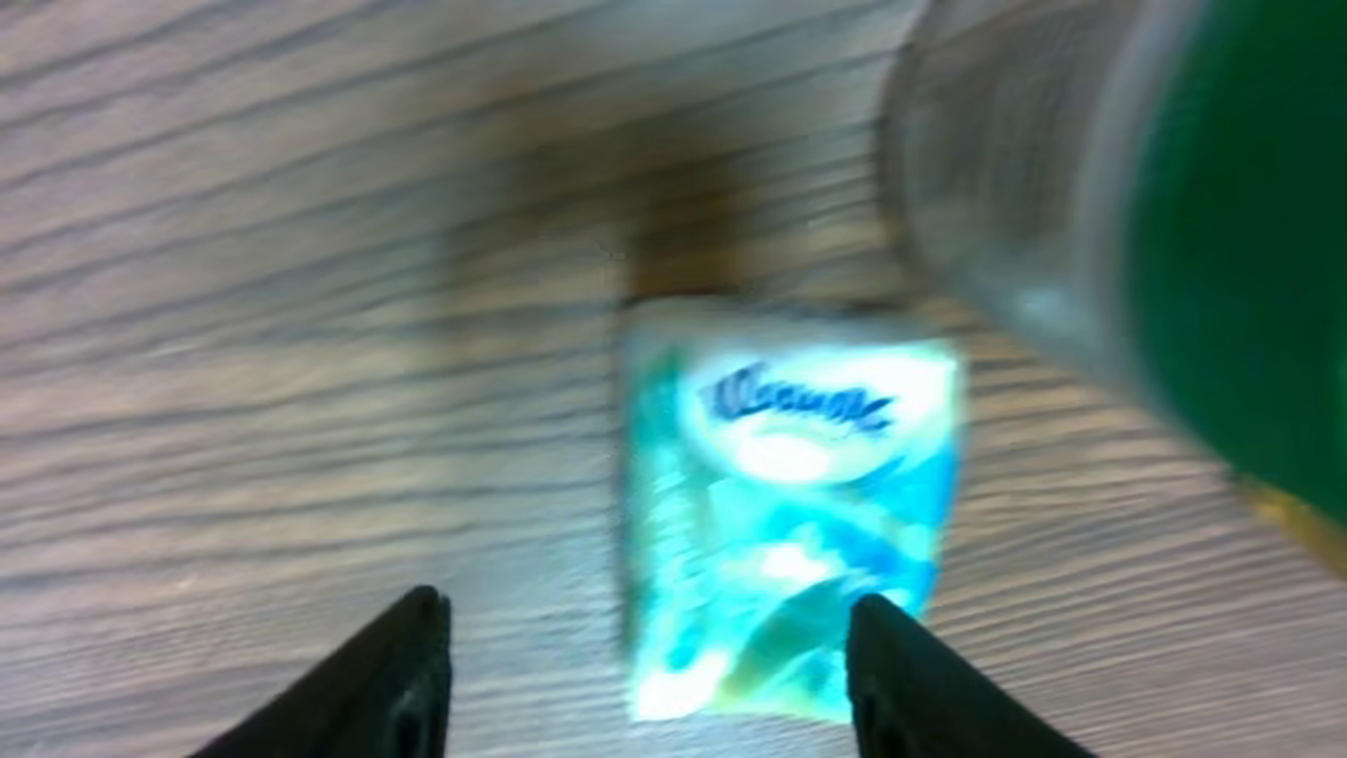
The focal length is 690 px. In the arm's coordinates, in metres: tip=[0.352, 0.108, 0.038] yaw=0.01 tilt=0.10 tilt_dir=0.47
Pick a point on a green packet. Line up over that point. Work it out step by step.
Green packet: at (792, 401)
Where the gripper would land: (656, 545)
Gap right in the picture: about 0.021 m
Gap up in the picture: about 0.025 m
Picture right, in the arm's axes = (cos(yaw), sin(yaw)) = (cos(0.01), sin(0.01)) = (1.000, 0.010)
Picture up, in the arm's axes = (-sin(yaw), cos(yaw)) = (-0.010, 1.000)
Move = gap right * picture right + gap up * picture up = 0.021 * (1.000, 0.010) + 0.025 * (-0.010, 1.000) = (0.021, 0.025) m
New position = tip + move = (0.352, 0.108) + (0.021, 0.025) = (0.373, 0.133) m
Length of the move = sqrt(0.021^2 + 0.025^2) = 0.033 m
Lined up already (within 0.02 m)? 0.033 >= 0.02, so no
